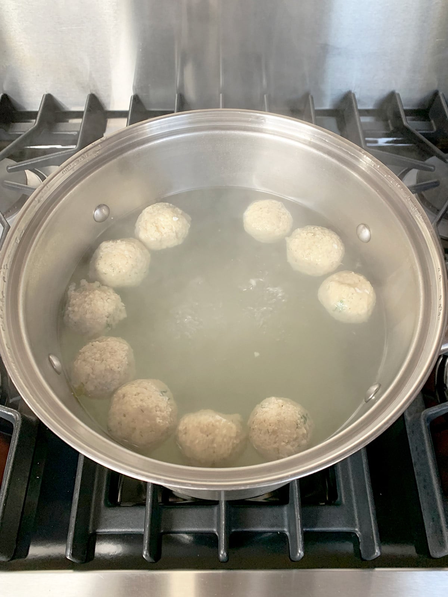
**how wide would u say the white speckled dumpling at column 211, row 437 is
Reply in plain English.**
The white speckled dumpling at column 211, row 437 measures 0.046 metres across.

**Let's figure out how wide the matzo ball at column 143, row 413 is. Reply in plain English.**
A gripper closing on the matzo ball at column 143, row 413 needs an opening of about 0.047 metres.

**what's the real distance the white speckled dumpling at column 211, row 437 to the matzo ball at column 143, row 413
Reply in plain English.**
The distance separating the white speckled dumpling at column 211, row 437 and the matzo ball at column 143, row 413 is roughly 0.050 metres.

